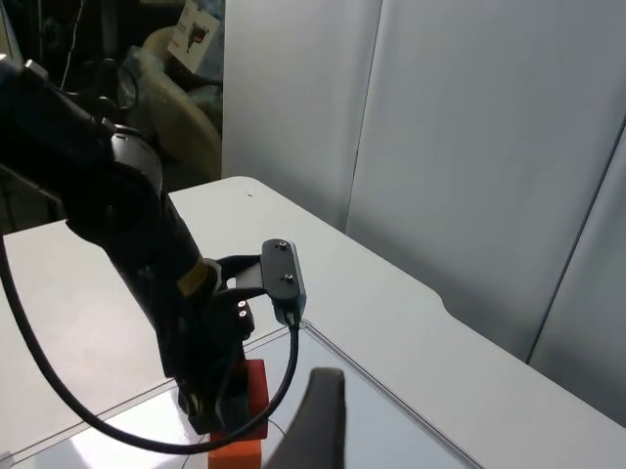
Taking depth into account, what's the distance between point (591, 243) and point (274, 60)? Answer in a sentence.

distance from point (591, 243) to point (274, 60) is roughly 64.2 centimeters

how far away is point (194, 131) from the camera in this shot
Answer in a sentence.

The range from the camera to point (194, 131) is 194.8 centimeters.

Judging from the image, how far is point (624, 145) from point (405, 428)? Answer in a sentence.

Point (624, 145) and point (405, 428) are 40.7 centimeters apart.

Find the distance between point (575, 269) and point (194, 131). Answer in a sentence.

In the real scene, point (575, 269) and point (194, 131) are separated by 144.0 centimeters, point to point.

